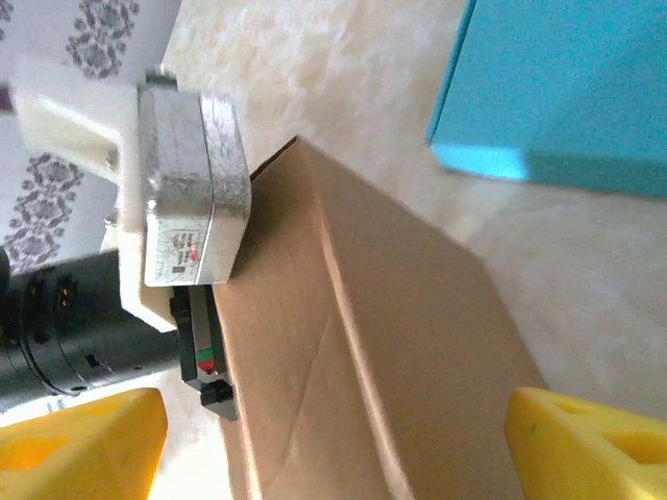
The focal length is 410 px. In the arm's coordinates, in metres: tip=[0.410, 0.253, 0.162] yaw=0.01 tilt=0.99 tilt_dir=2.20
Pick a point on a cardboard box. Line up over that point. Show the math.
Cardboard box: at (378, 356)
Where the gripper would land: (336, 409)
Error right in the picture ≈ 0.008 m
Error up in the picture ≈ 0.012 m
Picture right, in the arm's axes = (cos(yaw), sin(yaw)) = (cos(0.01), sin(0.01)) = (1.000, 0.010)
Picture up, in the arm's axes = (-sin(yaw), cos(yaw)) = (-0.010, 1.000)
Move = error right × picture right + error up × picture up = 0.008 × (1.000, 0.010) + 0.012 × (-0.010, 1.000) = (0.008, 0.012) m
Target = tip + move = (0.410, 0.253) + (0.008, 0.012) = (0.418, 0.265) m
Length of the move = √(0.008² + 0.012²) = 0.014 m
Lined up before the move (within 0.02 m)? 0.014 < 0.02, so yes
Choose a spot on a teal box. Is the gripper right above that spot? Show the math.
Teal box: at (552, 96)
Where the gripper would land: (336, 409)
Error right in the picture ≈ 0.037 m
Error up in the picture ≈ 0.134 m
Picture right, in the arm's axes = (cos(yaw), sin(yaw)) = (cos(0.01), sin(0.01)) = (1.000, 0.010)
Picture up, in the arm's axes = (-sin(yaw), cos(yaw)) = (-0.010, 1.000)
Move = error right × picture right + error up × picture up = 0.037 × (1.000, 0.010) + 0.134 × (-0.010, 1.000) = (0.036, 0.134) m
Target = tip + move = (0.410, 0.253) + (0.036, 0.134) = (0.446, 0.387) m
Length of the move = √(0.036² + 0.134²) = 0.139 m
Lined up (within 0.02 m)? 0.139 ≥ 0.02, so no
